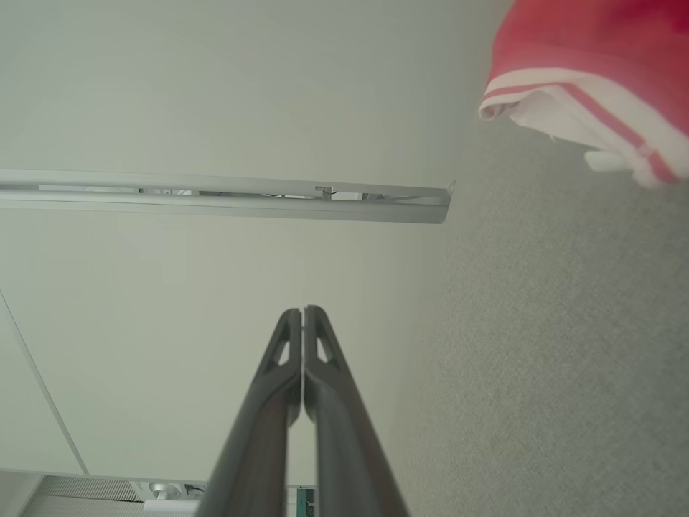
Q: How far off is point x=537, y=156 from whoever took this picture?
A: Close to 0.239m.
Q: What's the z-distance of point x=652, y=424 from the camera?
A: The depth is 0.151m.
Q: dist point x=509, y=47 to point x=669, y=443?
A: Best guess: 0.181m.
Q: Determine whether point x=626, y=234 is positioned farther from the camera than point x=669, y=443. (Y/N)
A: Y.
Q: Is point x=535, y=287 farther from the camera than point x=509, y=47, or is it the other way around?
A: Point x=535, y=287, by depth.
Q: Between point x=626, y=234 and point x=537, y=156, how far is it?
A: About 0.089m.
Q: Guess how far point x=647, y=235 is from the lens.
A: That's 0.158m.
